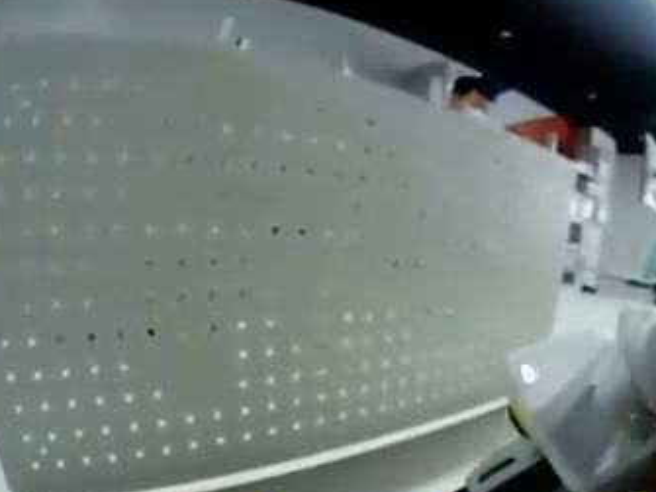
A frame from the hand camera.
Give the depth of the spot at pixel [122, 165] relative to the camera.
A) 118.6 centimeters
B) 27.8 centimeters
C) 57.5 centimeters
B
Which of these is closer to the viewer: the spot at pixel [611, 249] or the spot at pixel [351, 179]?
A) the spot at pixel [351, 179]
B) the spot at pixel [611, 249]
A
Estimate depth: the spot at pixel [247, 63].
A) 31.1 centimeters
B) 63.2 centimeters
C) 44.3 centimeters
A
